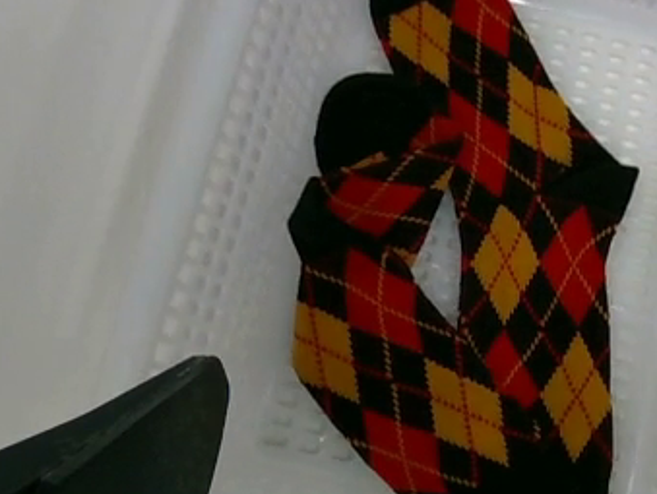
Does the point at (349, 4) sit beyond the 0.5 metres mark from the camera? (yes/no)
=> no
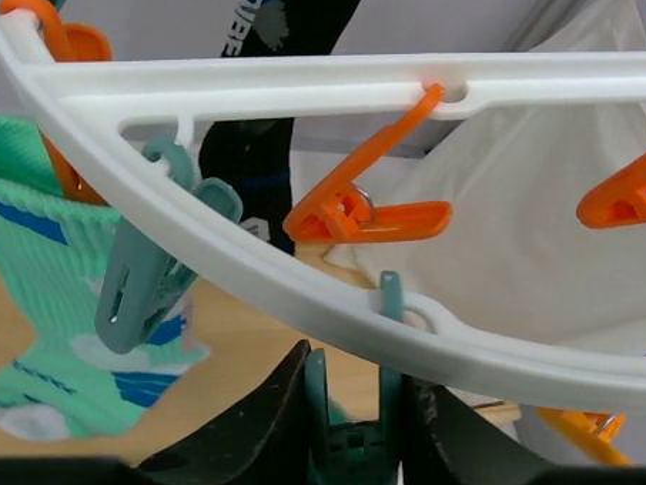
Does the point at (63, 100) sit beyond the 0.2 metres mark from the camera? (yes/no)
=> no
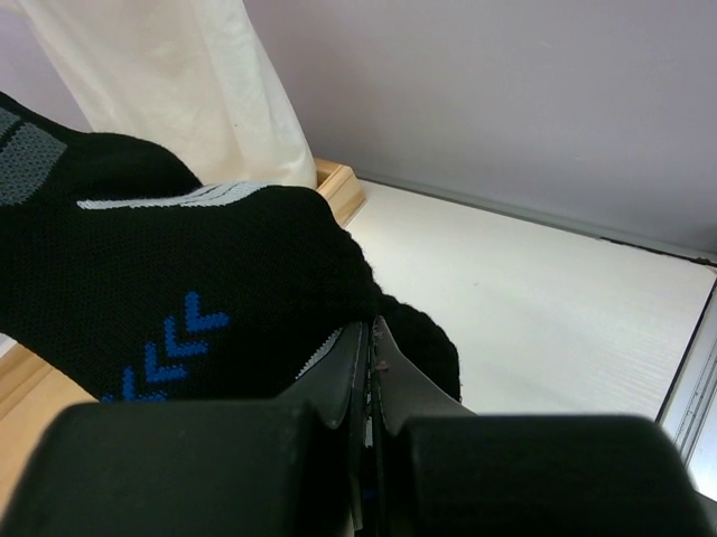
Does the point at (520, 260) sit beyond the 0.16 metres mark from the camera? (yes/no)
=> yes
